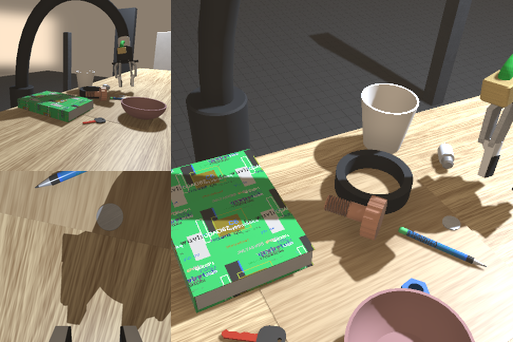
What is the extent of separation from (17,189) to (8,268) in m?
0.073

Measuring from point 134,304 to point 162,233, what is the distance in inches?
2.48

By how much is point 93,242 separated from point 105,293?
0.146ft

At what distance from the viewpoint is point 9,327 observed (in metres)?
0.171

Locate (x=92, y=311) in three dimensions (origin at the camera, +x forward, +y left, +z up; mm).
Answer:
(155, -6, -48)

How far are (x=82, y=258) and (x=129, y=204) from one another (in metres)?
0.060

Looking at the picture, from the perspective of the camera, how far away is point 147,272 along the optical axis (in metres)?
0.147

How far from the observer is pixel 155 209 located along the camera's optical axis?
146mm

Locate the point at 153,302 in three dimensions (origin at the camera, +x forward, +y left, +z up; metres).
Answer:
(0.145, -0.056, -0.038)

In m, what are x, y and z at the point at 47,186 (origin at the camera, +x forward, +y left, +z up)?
(0.166, 0.033, 0.062)

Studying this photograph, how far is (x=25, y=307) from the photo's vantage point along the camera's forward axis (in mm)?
168

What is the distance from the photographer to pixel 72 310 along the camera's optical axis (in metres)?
0.159

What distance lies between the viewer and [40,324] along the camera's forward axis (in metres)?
0.165

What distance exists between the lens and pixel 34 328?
0.166 meters

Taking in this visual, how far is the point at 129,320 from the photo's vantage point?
14.8 centimetres

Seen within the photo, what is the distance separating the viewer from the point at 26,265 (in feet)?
0.555
